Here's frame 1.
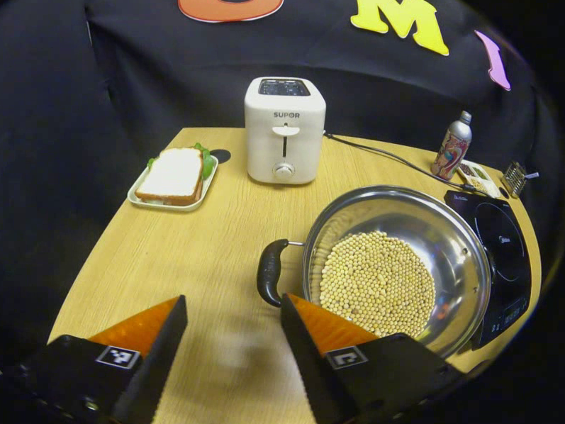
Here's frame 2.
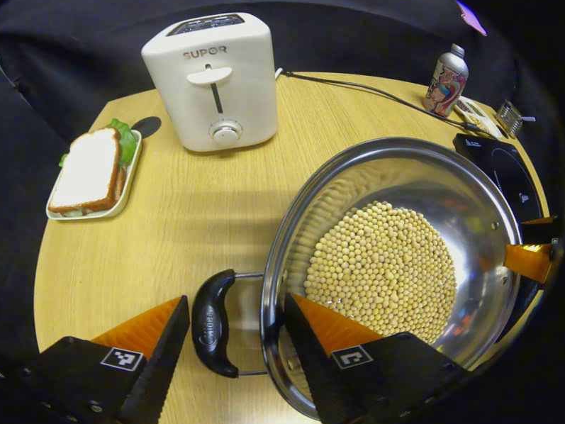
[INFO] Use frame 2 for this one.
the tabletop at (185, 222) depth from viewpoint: 7.7 in.
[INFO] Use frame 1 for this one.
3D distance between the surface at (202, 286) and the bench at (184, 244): 2.7 in.
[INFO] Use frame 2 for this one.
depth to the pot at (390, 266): 7.2 in.
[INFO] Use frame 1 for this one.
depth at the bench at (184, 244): 10.4 in.
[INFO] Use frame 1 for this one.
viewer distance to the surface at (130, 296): 7.9 in.
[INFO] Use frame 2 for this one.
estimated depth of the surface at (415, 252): 7.5 in.
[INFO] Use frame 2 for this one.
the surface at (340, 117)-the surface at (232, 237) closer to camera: The surface at (232, 237).
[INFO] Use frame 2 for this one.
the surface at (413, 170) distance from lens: 7.1 in.
